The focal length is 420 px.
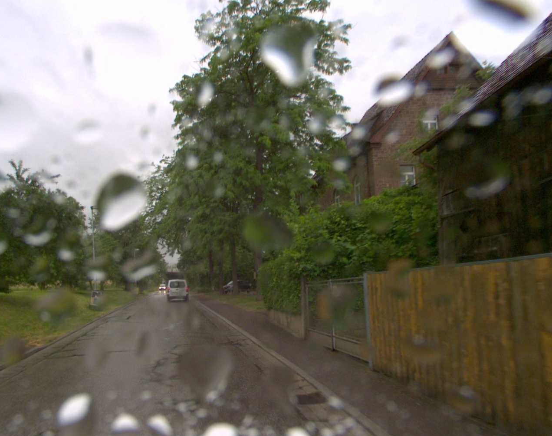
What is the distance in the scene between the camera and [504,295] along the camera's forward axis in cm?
424

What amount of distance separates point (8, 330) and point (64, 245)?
757cm

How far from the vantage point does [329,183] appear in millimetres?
19585

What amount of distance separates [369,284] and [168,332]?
23.8 feet

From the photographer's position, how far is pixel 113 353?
859cm

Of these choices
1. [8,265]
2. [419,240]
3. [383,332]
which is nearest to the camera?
[383,332]

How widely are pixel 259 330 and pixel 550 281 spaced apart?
9.06 m

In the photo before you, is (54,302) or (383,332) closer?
(383,332)

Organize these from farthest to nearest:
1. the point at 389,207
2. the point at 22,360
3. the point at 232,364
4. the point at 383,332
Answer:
the point at 389,207 > the point at 22,360 > the point at 232,364 > the point at 383,332

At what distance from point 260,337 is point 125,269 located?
170ft

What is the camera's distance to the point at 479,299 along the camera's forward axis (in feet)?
14.9

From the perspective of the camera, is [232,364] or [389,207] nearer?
[232,364]

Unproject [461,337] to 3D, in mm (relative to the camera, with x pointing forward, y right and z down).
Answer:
(4768, 1921, 1277)

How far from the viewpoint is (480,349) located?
450cm

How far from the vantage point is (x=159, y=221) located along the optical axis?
4758cm

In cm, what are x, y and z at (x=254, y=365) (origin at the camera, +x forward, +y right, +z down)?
(737, -41, 261)

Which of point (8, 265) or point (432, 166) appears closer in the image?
point (432, 166)

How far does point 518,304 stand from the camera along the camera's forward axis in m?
4.05

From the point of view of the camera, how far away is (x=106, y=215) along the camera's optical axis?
64.7 meters

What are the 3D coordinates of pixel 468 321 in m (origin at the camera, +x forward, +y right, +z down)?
(4.68, 1.94, 1.08)

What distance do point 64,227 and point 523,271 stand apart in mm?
17252

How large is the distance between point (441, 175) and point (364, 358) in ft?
17.7

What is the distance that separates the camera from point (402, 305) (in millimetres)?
5984
